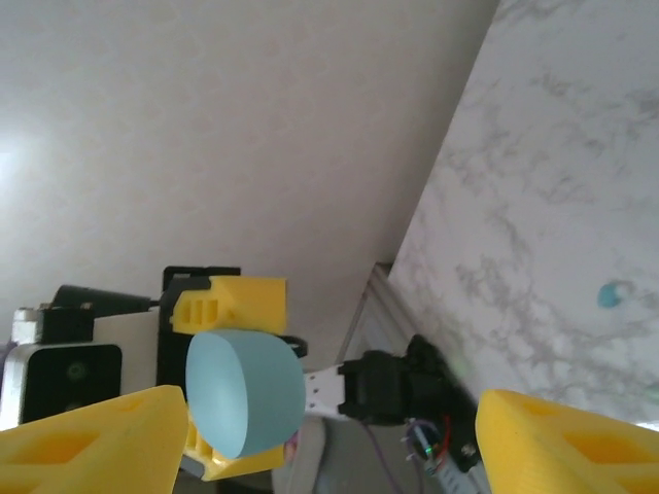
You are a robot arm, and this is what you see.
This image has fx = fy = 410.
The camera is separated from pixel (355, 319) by 86.4 cm.
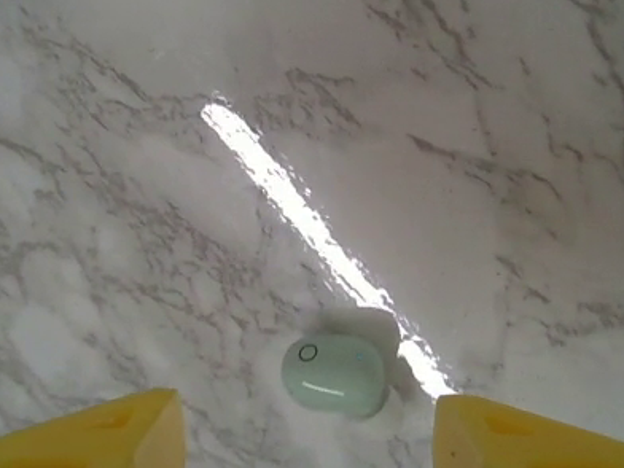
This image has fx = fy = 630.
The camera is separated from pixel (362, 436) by 14.6 cm.
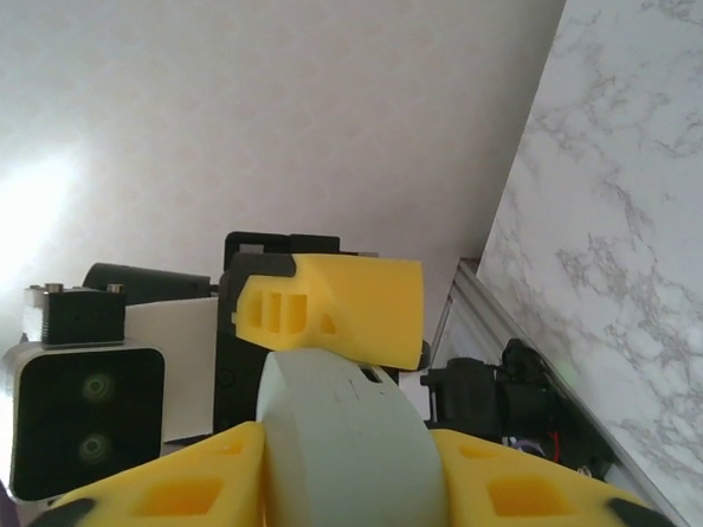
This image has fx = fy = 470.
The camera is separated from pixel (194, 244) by 69.8 cm.
